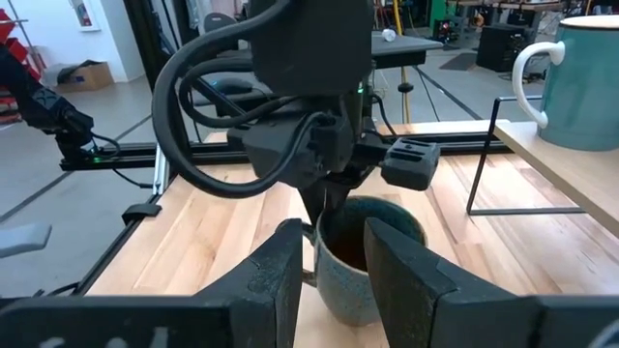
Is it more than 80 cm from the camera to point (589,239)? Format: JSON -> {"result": false}
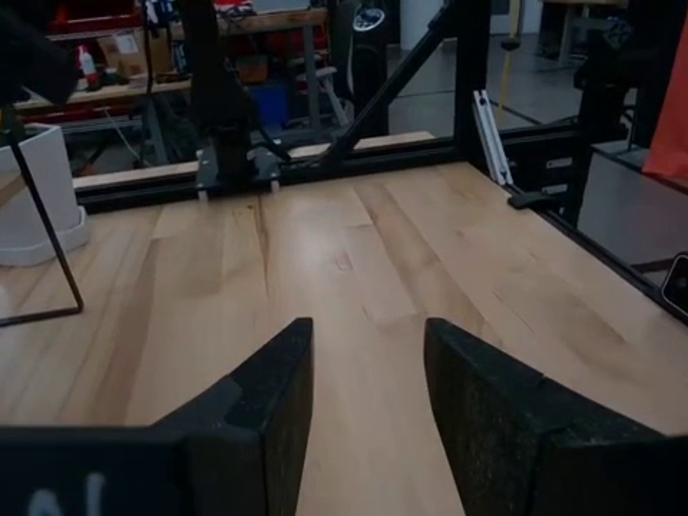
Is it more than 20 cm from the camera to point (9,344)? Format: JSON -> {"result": true}
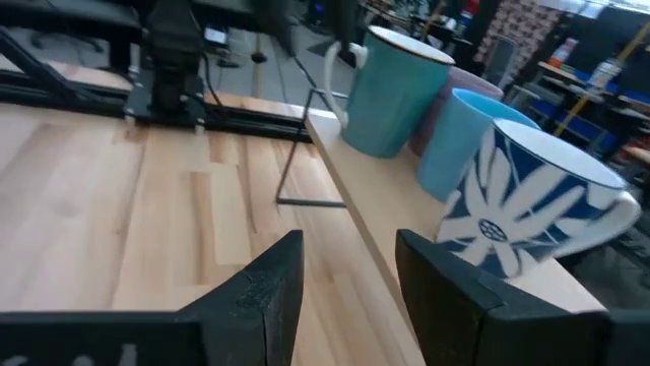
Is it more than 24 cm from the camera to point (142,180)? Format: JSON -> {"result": true}
